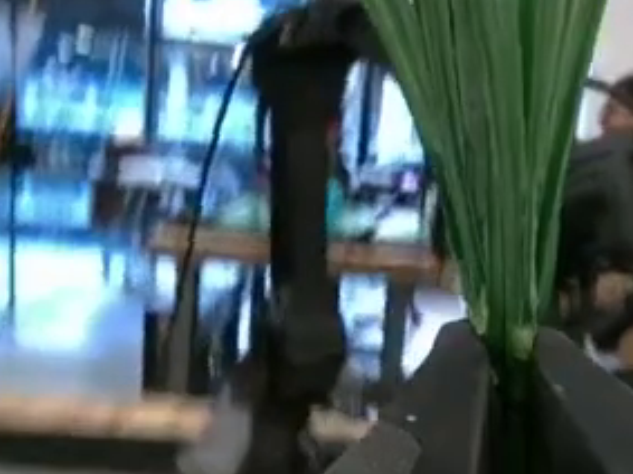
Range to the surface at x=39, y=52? That's 438 centimetres.
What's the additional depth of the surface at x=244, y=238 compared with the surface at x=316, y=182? 148 centimetres more distance.
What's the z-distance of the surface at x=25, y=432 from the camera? Roughly 75 centimetres.
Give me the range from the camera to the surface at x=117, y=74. Around 434 centimetres.
